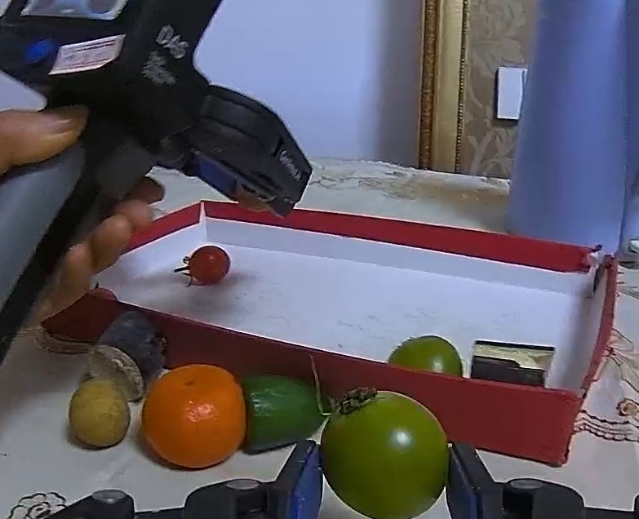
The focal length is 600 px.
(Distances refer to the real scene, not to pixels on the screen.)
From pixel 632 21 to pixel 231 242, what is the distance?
362 mm

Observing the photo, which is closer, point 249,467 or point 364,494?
point 364,494

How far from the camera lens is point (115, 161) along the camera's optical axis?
0.20m

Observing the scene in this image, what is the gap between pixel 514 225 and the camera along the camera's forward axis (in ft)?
1.69

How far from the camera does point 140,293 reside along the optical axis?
396 millimetres

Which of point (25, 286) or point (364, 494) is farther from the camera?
point (25, 286)

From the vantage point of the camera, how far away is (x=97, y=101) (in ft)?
0.64

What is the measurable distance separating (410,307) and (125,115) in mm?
222

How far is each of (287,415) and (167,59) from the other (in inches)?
5.50

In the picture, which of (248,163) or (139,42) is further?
(248,163)

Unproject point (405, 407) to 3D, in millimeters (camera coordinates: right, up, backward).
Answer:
(19, -33, -132)

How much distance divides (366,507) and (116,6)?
16.7cm

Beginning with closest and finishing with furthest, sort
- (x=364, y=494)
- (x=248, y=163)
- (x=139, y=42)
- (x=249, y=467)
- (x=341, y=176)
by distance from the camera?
(x=364, y=494), (x=139, y=42), (x=249, y=467), (x=248, y=163), (x=341, y=176)

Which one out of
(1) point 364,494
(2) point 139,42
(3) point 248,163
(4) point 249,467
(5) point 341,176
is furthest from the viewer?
(5) point 341,176

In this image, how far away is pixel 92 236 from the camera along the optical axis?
0.704 ft

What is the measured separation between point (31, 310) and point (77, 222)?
1.32 inches

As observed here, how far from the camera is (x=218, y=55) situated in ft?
3.67

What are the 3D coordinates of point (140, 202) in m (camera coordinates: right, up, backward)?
(-0.072, 0.023, -0.239)

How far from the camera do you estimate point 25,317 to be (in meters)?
0.19

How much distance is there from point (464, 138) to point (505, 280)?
65.5 cm

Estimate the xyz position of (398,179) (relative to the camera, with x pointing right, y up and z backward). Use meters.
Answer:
(0.093, 0.095, -0.717)

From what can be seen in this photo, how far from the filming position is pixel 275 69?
1109 millimetres

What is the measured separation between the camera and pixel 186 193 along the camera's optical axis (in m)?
0.66
